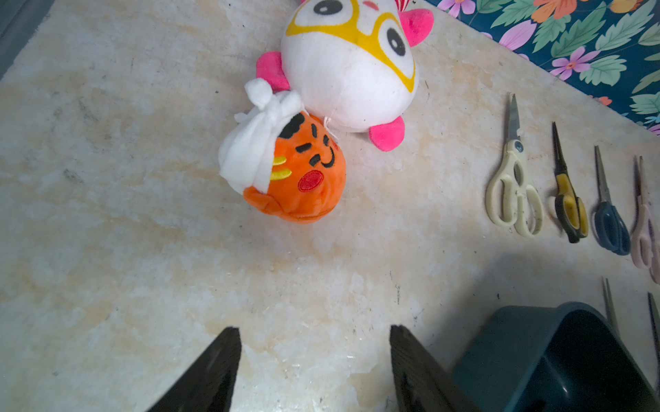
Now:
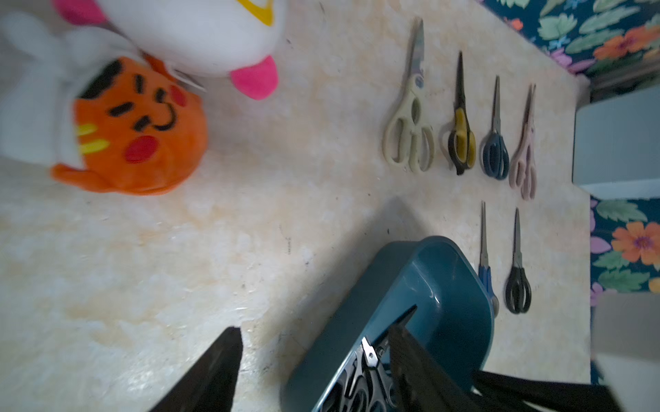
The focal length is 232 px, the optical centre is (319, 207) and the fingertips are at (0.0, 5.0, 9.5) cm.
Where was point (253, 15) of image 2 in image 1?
[402, 83]
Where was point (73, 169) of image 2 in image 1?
[260, 192]
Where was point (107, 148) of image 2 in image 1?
[289, 177]
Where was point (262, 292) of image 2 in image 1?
[371, 342]
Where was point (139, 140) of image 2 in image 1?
[310, 173]
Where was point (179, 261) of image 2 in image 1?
[300, 293]
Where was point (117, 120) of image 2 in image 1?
[300, 156]
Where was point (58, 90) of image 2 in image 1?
[269, 131]
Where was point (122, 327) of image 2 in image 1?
[246, 352]
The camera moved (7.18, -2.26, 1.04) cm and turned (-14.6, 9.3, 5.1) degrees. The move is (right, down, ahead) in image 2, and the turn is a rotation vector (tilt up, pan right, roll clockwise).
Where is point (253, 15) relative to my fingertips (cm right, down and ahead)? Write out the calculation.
Same point in image 1: (402, 83)
Lens distortion: small
With the camera's turn undone = (402, 83) rotated by (14.6, -9.3, -5.1) degrees = (358, -6)
Shift in x = 358 - 253 = 105 px
Pixels from centre = 358 - 319 = 39 px
Depth = (focal length · move right - pixels from centre · move ahead) / shift = (232 · 7.18 - 39 · 1.04) / 105 = (1665.76 - 40.56) / 105 = 1625.2 / 105 = 15.5 cm
Right of the camera ≈ -4.4 cm
Down from the camera ≈ -12.1 cm
From the fingertips = (right, down, depth) - fingertips = (-4.4, -12.1, 15.5) - (0.0, 5.0, 9.5) = (-4.4, -17.1, 6.0) cm
Between the fingers? no
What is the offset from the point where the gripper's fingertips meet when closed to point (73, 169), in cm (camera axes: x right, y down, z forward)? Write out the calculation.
Same point in image 1: (260, 192)
Lens distortion: small
With the camera's turn undone = (260, 192) rotated by (14.6, -9.3, -5.1) degrees = (209, 135)
Shift in x = 209 - 73 = 136 px
Pixels from centre = 209 - 319 = -110 px
Depth = (focal length · move right - pixels from centre · move ahead) / shift = (232 · 7.18 - (-110) · 1.04) / 136 = (1665.76 - (-114.4)) / 136 = 1780.16 / 136 = 13.1 cm
Right of the camera = (x - centre x) · depth / focal length = (73 - 319) · 13.1 / 232 = -13.9 cm
Down from the camera = (y - centre y) · depth / focal length = (169 - 207) · 13.1 / 232 = -2.1 cm
From the fingertips = (right, down, depth) - fingertips = (-13.9, -2.1, 13.1) - (0.0, 5.0, 9.5) = (-13.9, -7.1, 3.6) cm
Between the fingers? no
